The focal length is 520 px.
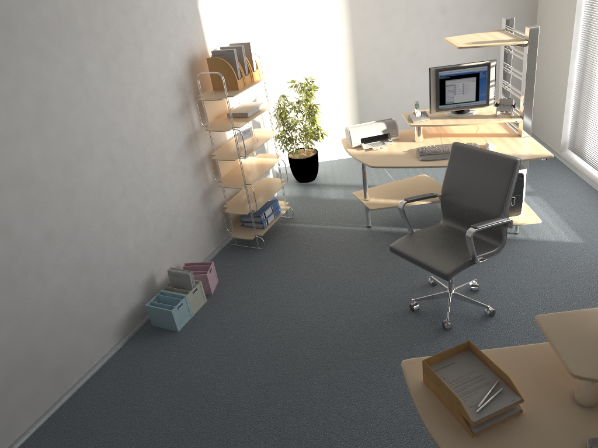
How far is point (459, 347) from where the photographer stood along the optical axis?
6.88ft

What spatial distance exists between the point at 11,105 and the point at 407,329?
2728 mm

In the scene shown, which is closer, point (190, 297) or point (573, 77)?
point (190, 297)

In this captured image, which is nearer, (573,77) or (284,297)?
(284,297)

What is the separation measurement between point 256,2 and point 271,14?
0.20 metres

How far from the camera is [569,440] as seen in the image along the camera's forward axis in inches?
70.3

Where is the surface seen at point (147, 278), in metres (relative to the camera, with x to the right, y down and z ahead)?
(-1.14, 0.41, 3.91)

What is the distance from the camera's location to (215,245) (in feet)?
15.3

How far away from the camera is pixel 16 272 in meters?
2.94

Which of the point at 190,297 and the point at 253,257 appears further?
the point at 253,257

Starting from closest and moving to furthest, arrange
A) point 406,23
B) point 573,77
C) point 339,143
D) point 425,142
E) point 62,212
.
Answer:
point 62,212
point 425,142
point 573,77
point 406,23
point 339,143

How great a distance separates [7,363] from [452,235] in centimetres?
282

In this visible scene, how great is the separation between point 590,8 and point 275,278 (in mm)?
3663

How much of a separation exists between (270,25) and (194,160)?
6.67 ft

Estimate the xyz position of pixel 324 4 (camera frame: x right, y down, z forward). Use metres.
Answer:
(0.27, -2.27, 5.35)

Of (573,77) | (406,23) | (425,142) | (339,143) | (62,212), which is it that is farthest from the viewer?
(339,143)

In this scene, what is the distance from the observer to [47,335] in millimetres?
3169

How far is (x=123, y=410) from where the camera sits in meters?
3.17

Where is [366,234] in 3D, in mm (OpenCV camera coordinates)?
(595, 95, 4569)

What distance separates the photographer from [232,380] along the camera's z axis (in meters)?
3.27

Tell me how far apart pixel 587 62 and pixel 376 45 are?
6.68 ft

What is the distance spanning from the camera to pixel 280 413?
2.99 metres

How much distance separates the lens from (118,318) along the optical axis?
12.1ft
